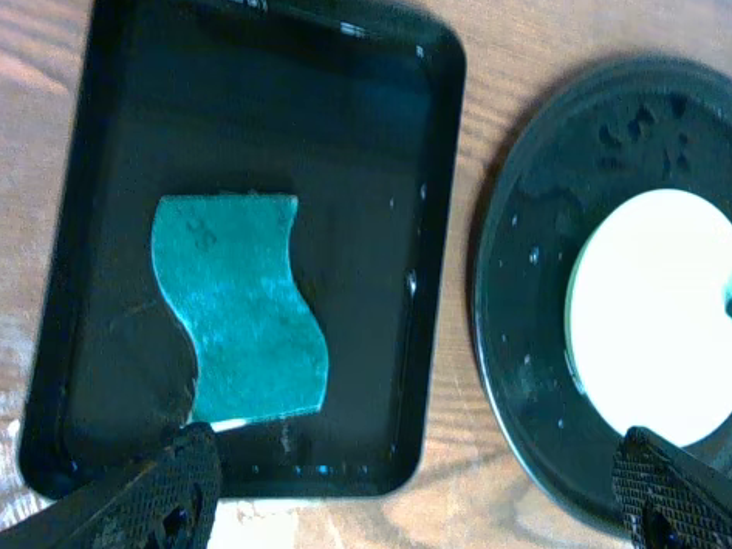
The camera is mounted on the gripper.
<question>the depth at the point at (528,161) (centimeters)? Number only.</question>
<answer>33.0</answer>
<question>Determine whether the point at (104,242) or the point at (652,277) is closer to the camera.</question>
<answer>point at (104,242)</answer>
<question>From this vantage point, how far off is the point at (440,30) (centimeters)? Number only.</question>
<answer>30.4</answer>
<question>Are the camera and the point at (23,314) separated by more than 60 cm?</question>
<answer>nope</answer>
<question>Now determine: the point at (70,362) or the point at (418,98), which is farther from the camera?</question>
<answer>point at (418,98)</answer>
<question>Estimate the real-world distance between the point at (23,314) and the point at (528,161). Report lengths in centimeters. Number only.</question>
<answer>30.0</answer>
